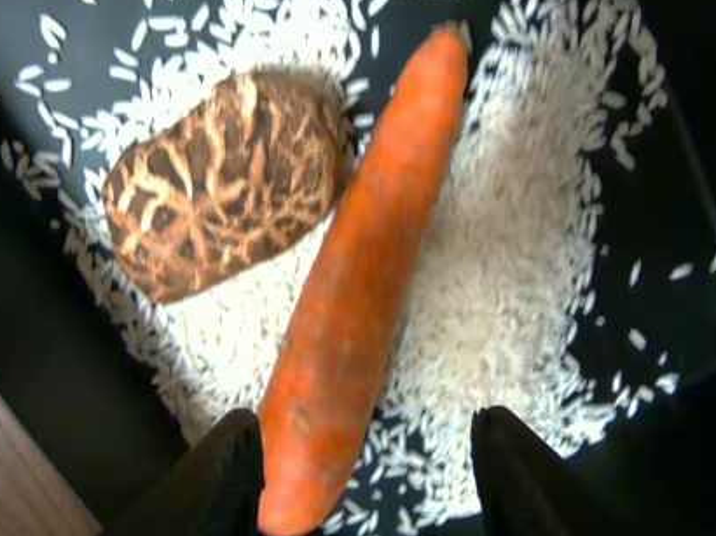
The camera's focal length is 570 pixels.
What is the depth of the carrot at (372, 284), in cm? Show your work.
Real size ≈ 2.3 cm
Opposite edges: (314, 265), (404, 295)
Size in the image = √((404 - 314)² + (295 - 265)²) = 95 px
Depth = focal length · real size / size in the image = 570 · 2.3 / 95 = 13.8 cm
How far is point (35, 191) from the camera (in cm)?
14.5
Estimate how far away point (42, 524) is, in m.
0.168
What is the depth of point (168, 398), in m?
0.160
